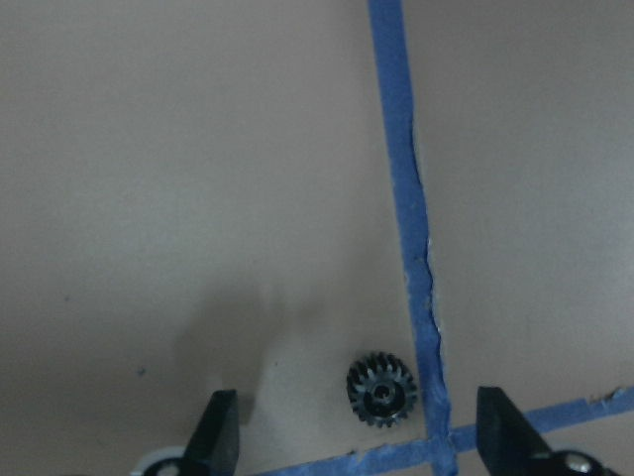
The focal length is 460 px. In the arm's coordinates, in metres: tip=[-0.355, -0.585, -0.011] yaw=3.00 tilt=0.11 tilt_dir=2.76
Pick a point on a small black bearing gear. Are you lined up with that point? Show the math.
Small black bearing gear: at (382, 390)
Going straight down, the gripper lands at: (355, 404)
Error right in the picture ≈ 0.008 m
Error up in the picture ≈ 0.009 m
Picture right, in the arm's axes = (cos(yaw), sin(yaw)) = (cos(3.00), sin(3.00)) = (-0.990, 0.141)
Picture up, in the arm's axes = (-sin(yaw), cos(yaw)) = (-0.141, -0.990)
Move = error right × picture right + error up × picture up = 0.008 × (-0.990, 0.141) + 0.009 × (-0.141, -0.990) = (-0.009, -0.008) m
Goal = tip + move = (-0.355, -0.585) + (-0.009, -0.008) = (-0.364, -0.593) m
Length of the move = √((-0.009)² + (-0.008)²) = 0.012 m
Lined up (within 0.02 m)? 0.012 < 0.02, so yes
